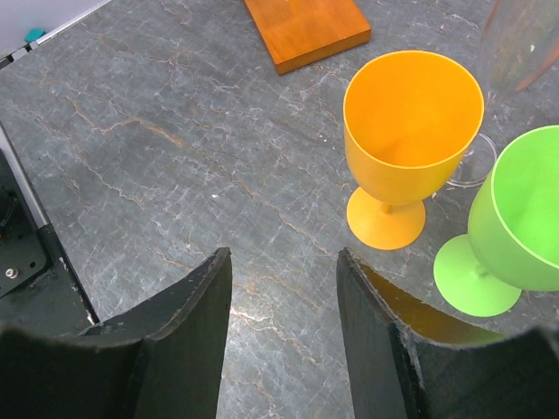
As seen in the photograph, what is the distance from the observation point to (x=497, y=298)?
12.89 inches

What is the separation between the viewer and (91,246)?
1.347ft

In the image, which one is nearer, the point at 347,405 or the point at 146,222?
the point at 347,405

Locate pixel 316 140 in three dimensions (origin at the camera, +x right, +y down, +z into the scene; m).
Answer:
(0.040, -0.074, 0.421)

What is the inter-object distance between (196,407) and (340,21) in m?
0.47

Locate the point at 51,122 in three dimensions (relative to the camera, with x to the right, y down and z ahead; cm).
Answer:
(-28.4, -10.9, 49.1)

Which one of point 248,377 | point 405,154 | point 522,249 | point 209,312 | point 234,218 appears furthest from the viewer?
point 234,218

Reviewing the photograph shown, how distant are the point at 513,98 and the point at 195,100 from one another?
354 millimetres

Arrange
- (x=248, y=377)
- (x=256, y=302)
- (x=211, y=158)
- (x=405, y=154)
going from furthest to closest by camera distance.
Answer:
(x=211, y=158), (x=256, y=302), (x=248, y=377), (x=405, y=154)

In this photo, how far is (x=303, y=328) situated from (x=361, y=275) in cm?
25.2

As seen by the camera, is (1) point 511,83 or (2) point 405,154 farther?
(2) point 405,154

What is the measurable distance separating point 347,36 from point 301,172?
175 mm

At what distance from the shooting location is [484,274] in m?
0.34

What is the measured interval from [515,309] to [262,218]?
0.24 m

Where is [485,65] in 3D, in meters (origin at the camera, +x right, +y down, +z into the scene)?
(0.147, -0.103, 0.273)

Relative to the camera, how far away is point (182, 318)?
3.22 inches

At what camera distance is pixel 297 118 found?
1.432ft

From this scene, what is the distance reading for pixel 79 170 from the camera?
45.4cm

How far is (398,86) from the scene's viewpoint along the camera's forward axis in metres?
0.26

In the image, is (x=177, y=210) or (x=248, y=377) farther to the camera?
(x=177, y=210)

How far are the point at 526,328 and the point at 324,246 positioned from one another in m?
0.18

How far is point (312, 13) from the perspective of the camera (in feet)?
1.55

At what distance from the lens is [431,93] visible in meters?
0.26
